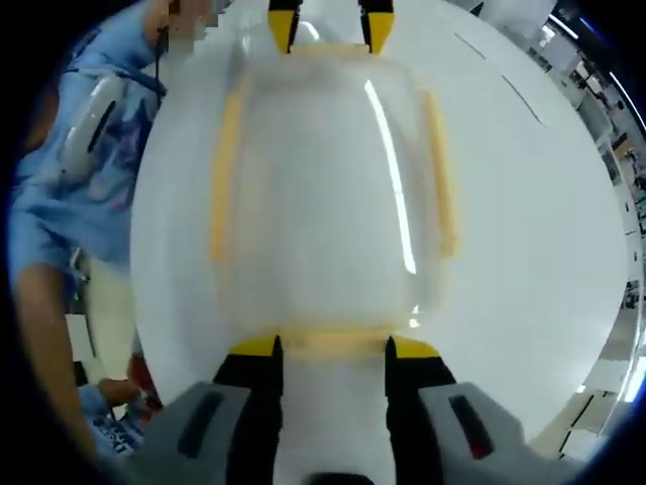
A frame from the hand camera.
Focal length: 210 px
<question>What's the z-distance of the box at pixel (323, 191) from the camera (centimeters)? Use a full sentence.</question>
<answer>The distance from the camera to the box at pixel (323, 191) is 13.9 centimeters.</answer>
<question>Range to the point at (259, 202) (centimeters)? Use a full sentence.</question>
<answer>The estimated depth of the point at (259, 202) from the camera is 13.7 centimeters.</answer>
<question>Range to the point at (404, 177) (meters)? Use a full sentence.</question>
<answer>The point at (404, 177) lies at roughly 0.142 meters from the camera.</answer>
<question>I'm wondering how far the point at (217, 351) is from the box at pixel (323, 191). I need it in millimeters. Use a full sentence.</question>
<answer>The vector from the box at pixel (323, 191) to the point at (217, 351) has a length of 133 millimeters.</answer>
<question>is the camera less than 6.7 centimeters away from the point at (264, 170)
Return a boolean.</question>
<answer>false</answer>
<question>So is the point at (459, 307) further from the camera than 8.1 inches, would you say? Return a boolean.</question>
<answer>false</answer>
